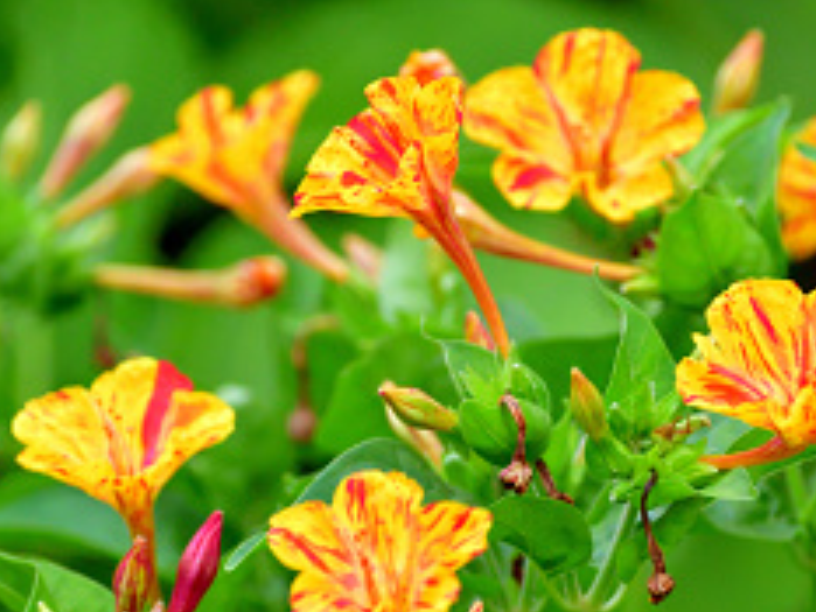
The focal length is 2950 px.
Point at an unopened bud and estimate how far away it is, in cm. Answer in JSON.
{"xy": [194, 575], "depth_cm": 40.4}
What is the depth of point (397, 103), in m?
0.410
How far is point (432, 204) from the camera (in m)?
0.416
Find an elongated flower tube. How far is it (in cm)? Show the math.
Pixel: (404, 173)
Endpoints: (365, 89), (509, 351)
Apparent size = sqrt((509 - 365)^2 + (351 - 89)^2) = 299 px
Physical size ≈ 4.2 cm
Distance from the camera = focal length * physical size / apparent size = 2950 * 4.2 / 299 = 41.4 cm
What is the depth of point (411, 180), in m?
0.409
